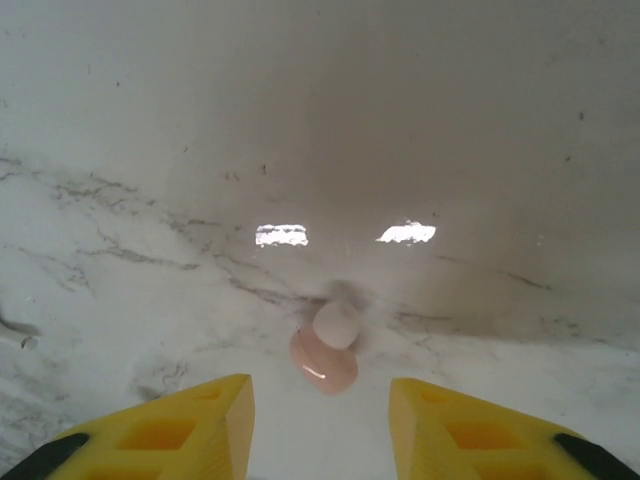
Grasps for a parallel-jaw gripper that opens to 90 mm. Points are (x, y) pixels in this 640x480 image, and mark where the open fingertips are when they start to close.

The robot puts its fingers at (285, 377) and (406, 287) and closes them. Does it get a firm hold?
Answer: Yes

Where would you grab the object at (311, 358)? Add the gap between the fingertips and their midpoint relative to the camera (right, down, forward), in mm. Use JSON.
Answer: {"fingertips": [[250, 356], [436, 320]], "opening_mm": 62, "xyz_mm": [3, 28, 110]}

